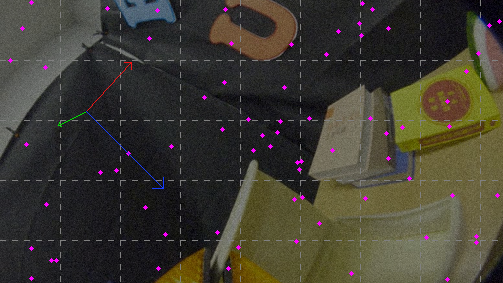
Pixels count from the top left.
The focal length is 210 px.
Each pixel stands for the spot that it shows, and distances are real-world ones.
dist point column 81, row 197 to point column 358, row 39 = 52 inches
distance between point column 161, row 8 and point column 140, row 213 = 43 inches
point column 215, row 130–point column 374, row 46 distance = 32 inches
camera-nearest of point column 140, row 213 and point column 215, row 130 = Point column 140, row 213
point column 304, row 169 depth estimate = 41 inches
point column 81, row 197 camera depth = 26 inches
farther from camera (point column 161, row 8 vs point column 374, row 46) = Point column 161, row 8
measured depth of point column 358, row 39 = 22 inches
